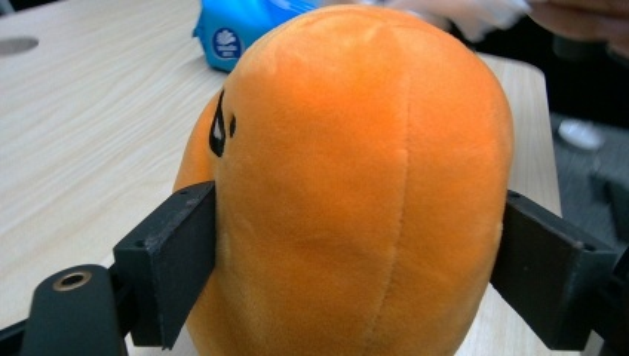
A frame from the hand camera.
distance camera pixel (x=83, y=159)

approx. 21.8 cm

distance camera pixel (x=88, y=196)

approx. 19.6 cm

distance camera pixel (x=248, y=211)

approx. 7.1 cm

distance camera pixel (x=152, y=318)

approx. 6.2 cm

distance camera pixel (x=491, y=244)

approx. 7.2 cm

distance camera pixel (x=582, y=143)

approx. 129.4 cm

